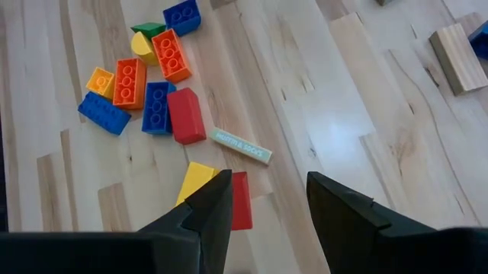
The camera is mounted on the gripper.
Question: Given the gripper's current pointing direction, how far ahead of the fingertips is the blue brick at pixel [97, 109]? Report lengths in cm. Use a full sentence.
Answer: Measured along the approach axis, the fingertips are short of the blue brick at pixel [97, 109] by 21.8 cm.

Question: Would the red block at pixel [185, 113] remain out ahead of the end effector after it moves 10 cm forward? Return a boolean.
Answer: true

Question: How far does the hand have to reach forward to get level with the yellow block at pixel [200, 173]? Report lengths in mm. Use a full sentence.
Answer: In the pointing direction, the distance still to close between the jaws and the yellow block at pixel [200, 173] is 144 mm.

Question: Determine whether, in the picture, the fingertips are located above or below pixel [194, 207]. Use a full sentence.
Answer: The fingertips appear above pixel [194, 207] in the picture.

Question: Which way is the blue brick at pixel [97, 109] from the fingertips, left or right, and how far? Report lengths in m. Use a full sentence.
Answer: The left-right offset of the blue brick at pixel [97, 109] with respect to the end effector is 0.207 m left.

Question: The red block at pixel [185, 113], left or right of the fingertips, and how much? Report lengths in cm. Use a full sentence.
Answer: The lateral move that lines the hand up with the red block at pixel [185, 113] is 8.3 cm left.

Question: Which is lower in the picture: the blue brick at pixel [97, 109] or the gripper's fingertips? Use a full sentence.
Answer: In the picture, the gripper's fingertips appear lower than the blue brick at pixel [97, 109].

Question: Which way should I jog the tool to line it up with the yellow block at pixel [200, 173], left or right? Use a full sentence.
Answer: With respect to the fingers, the yellow block at pixel [200, 173] is located on the left.

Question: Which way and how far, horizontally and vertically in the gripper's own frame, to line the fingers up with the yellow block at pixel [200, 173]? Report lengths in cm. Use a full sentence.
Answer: Aligning the claw with the yellow block at pixel [200, 173] in the end effector's frame takes 6.2 cm left and 7.5 cm down.

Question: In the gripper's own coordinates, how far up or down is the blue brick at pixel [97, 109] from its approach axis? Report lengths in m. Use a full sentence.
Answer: For the arm to point straight at the blue brick at pixel [97, 109], its up/down shift in the end effector's frame is 0.021 m down.

